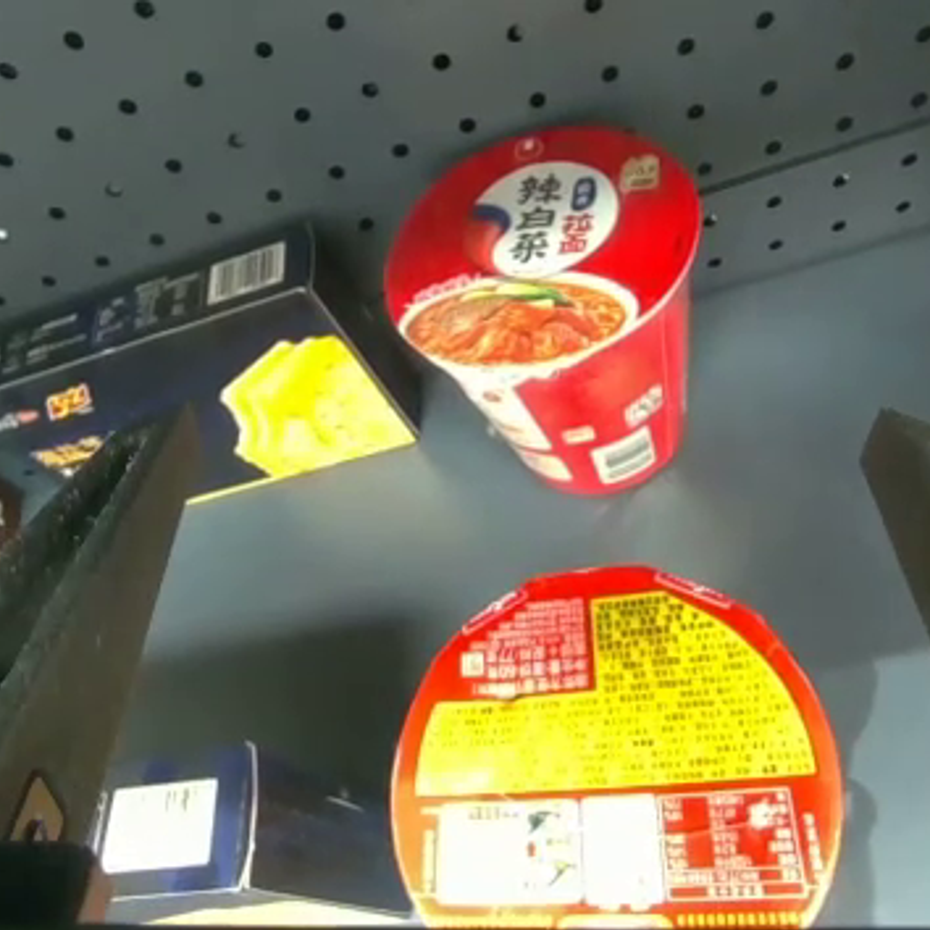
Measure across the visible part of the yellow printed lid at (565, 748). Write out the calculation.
Actual size ≈ 9.4 cm
Edge pixels: (398, 748), (836, 748)
Size in pixels = 836 - 398 = 438 px
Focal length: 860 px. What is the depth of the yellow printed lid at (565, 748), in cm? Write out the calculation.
Distance from the camera = focal length × actual size / size in pixels = 860 × 9.4 / 438 = 18.5 cm
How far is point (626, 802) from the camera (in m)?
0.179
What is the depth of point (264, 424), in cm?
35.8
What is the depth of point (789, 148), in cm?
31.0
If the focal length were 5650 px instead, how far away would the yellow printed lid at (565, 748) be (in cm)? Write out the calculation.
Distance from the camera = focal length × actual size / size in pixels = 5650 × 9.4 / 438 = 121.3 cm
